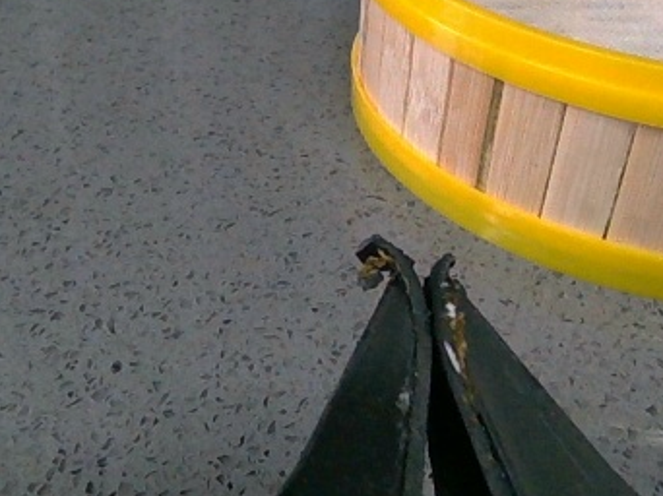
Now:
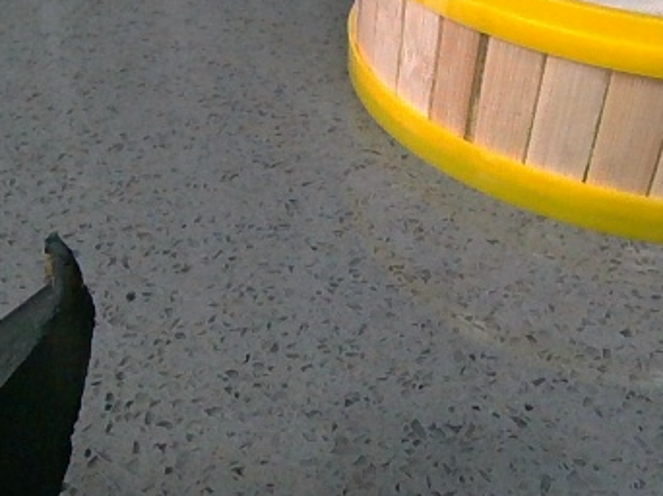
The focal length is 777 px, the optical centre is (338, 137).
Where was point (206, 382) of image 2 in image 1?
[196, 470]
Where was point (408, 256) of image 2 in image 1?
hidden
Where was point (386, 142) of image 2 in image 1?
[392, 186]
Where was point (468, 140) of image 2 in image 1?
[479, 189]
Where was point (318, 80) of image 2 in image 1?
[320, 115]
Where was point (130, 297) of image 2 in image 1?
[116, 367]
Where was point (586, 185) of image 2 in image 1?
[607, 241]
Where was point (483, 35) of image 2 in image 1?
[497, 81]
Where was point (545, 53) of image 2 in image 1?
[565, 103]
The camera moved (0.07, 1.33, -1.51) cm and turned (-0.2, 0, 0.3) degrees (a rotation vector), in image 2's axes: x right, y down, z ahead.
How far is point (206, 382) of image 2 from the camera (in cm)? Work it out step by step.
Same point in image 1: (196, 470)
Lens distortion: small
With the camera's turn undone = (196, 470) rotated by (0.2, 0, -0.3) degrees = (198, 468)
Disparity in y = 468 - 382 = 86 px
Pixels from centre = 468 - 137 = 331 px
Depth = (focal length · move down - pixels from centre · move ahead) / disparity = (777 · 1.33 - 331 · (-1.51)) / 86 = (1033.41 - (-499.81)) / 86 = 1533.22 / 86 = 17.8 cm
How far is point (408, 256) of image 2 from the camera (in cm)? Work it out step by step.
Same point in image 1: hidden, so can't triangulate
Estimated depth ≈ 21.4 cm
